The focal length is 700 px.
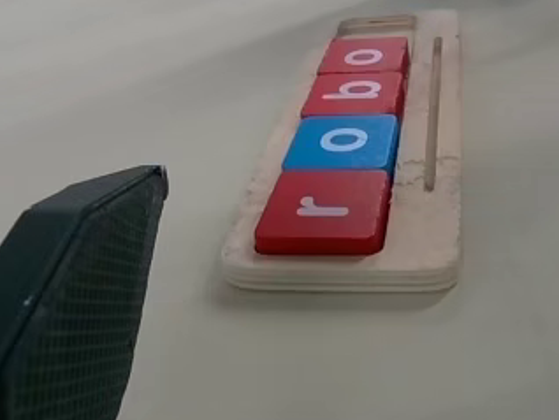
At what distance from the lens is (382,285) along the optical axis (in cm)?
17.4

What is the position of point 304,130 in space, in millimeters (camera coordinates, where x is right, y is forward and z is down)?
(8, 221, -25)

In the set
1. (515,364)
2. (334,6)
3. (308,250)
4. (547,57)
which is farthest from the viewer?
(334,6)

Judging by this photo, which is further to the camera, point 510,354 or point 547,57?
point 547,57

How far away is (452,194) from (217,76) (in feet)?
0.448

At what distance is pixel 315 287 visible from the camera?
0.588ft

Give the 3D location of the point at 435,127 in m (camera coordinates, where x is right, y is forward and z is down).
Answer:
(0.050, 0.218, -0.027)

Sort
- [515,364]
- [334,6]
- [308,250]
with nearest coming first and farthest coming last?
[515,364], [308,250], [334,6]

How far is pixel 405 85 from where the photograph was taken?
0.246 meters

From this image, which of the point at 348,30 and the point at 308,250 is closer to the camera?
the point at 308,250

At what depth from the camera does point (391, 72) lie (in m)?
0.246

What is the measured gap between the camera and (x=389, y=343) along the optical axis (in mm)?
162

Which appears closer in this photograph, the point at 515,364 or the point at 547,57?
the point at 515,364

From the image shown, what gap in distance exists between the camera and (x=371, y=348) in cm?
16.2

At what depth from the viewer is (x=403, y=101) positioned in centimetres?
23.9

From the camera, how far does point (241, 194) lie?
22.0 cm

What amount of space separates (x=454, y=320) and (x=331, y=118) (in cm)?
8.7

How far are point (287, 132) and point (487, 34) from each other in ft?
0.367

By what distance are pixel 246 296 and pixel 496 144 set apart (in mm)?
96

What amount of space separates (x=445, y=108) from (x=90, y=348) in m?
0.175

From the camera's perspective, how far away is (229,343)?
6.74 inches

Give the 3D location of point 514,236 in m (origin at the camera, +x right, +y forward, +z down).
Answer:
(0.063, 0.182, 0.007)
